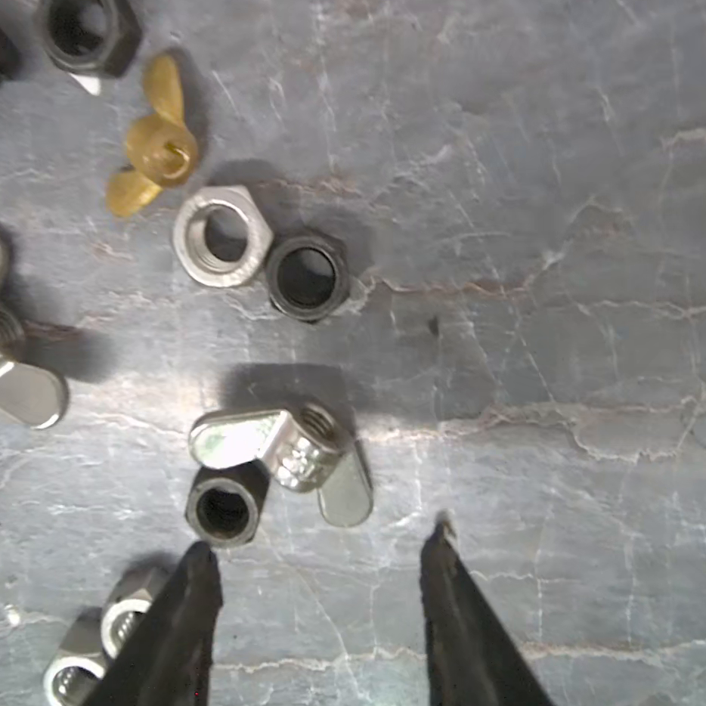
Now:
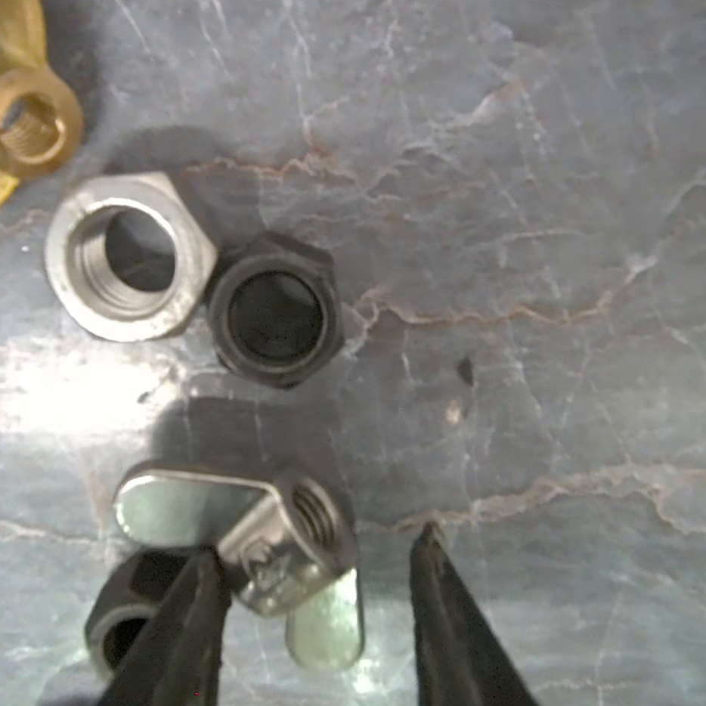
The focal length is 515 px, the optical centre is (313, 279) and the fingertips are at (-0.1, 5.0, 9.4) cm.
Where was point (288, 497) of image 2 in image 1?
[298, 416]
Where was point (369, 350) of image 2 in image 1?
[368, 308]
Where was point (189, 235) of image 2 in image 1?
[257, 223]
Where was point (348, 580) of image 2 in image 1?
[349, 463]
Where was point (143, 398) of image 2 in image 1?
[219, 333]
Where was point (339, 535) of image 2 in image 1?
[344, 432]
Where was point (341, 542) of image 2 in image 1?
[340, 436]
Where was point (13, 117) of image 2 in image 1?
[160, 151]
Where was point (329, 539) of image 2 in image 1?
[331, 434]
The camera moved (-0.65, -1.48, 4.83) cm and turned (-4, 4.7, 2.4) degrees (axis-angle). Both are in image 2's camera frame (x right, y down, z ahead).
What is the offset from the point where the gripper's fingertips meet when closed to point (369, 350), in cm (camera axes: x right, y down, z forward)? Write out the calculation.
Same point in image 1: (368, 308)
Lens distortion: small
Without the rotation = (368, 308) rotated by (4, -4.7, -2.4) degrees = (326, 271)
Disparity in y = 271 - 350 = -79 px
Pixels from centre = 271 - 279 = -8 px
Depth = (focal length · move down - pixels from centre · move ahead) / disparity = (515 · (-1.48) - (-8) · 4.83) / (-79) = (-762.2 - (-38.64)) / (-79) = -723.56 / (-79) = 9.2 cm
Right of the camera = (x - centre x) · depth / focal length = (369 - 313) · 9.2 / 515 = 1.0 cm
Down from the camera = (y - centre y) · depth / focal length = (350 - 279) · 9.2 / 515 = 1.3 cm
From the fingertips = (right, down, depth) - fingertips = (1.0, 1.3, 9.2) - (-0.1, 5.0, 9.4) = (1.1, -3.7, -0.2) cm
Would the fingertips close on that exact spot? no
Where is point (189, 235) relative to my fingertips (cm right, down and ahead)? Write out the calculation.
Same point in image 1: (257, 223)
Lens distortion: small
Without the rotation = (257, 223) rotated by (4, -4.7, -2.4) degrees = (210, 189)
Disparity in y = 189 - 235 = -46 px
Pixels from centre = 189 - 279 = -90 px
Depth = (focal length · move down - pixels from centre · move ahead) / disparity = (515 · (-1.48) - (-90) · 4.83) / (-46) = (-762.2 - (-434.7)) / (-46) = -327.5 / (-46) = 7.1 cm
Right of the camera = (x - centre x) · depth / focal length = (189 - 313) · 7.1 / 515 = -1.7 cm
Down from the camera = (y - centre y) · depth / focal length = (235 - 279) · 7.1 / 515 = -0.6 cm
From the fingertips = (right, down, depth) - fingertips = (-1.7, -0.6, 7.1) - (-0.1, 5.0, 9.4) = (-1.6, -5.6, -2.3) cm
Would the fingertips close on that exact spot? no
